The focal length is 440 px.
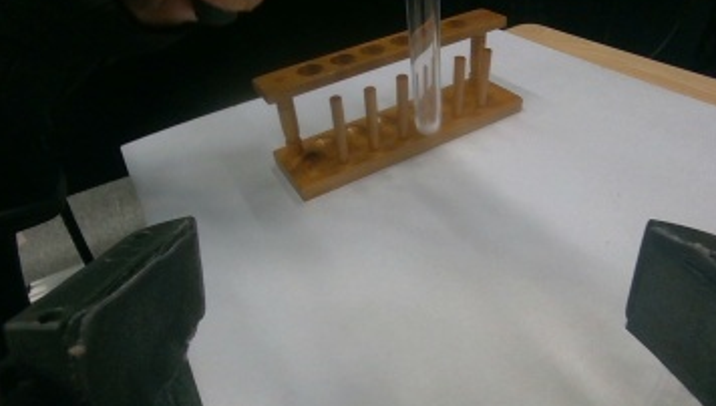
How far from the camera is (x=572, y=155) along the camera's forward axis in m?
0.371

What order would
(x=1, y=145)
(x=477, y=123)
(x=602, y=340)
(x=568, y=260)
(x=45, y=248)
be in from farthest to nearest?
1. (x=45, y=248)
2. (x=477, y=123)
3. (x=1, y=145)
4. (x=568, y=260)
5. (x=602, y=340)

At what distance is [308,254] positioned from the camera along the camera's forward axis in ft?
1.038

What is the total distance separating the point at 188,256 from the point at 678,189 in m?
0.366

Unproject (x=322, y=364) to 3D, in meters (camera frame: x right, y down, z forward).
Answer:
(-0.020, 0.092, 0.247)

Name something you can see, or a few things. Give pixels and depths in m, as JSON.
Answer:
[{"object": "wooden tube rack", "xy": [373, 119], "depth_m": 0.363}]

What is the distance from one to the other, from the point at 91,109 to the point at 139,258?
1266 mm

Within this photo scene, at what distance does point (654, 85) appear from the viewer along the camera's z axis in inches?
17.64

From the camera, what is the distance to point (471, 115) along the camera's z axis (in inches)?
16.16

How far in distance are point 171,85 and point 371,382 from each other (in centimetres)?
109.0

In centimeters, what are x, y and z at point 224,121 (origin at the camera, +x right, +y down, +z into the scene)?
(-14.7, -8.9, 48.6)

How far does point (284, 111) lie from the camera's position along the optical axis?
361mm

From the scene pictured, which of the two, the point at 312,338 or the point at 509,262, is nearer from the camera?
the point at 312,338

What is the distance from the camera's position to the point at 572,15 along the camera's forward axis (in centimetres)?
141.5

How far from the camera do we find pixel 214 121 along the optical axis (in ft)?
1.603

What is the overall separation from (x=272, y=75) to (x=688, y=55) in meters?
1.553

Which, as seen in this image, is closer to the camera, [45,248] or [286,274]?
[286,274]

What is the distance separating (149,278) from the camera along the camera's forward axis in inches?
2.90
